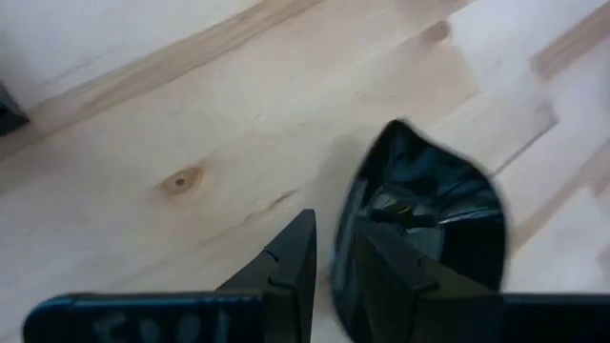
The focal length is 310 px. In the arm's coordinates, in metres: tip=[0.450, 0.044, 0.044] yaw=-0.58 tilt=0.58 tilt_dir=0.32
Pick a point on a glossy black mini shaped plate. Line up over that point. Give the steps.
Glossy black mini shaped plate: pixel (434, 204)
Spot straight below the gripper: (308, 223)
Offset right in the picture ≈ 0.046 m
Offset up in the picture ≈ 0.008 m
Picture right, in the arm's axes = (cos(yaw), sin(yaw)) = (cos(-0.58), sin(-0.58)) = (0.836, -0.548)
Picture up, in the arm's axes = (-sin(yaw), cos(yaw)) = (0.548, 0.836)
Move = offset right · picture right + offset up · picture up = 0.046 · (0.836, -0.548) + 0.008 · (0.548, 0.836) = (0.043, -0.019) m
Target = tip + move = (0.450, 0.044) + (0.043, -0.019) = (0.493, 0.025) m
Distance to move = √(0.043² + (-0.019)²) = 0.047 m
Lined up to begin with (within 0.02 m)? 0.047 ≥ 0.02, so no
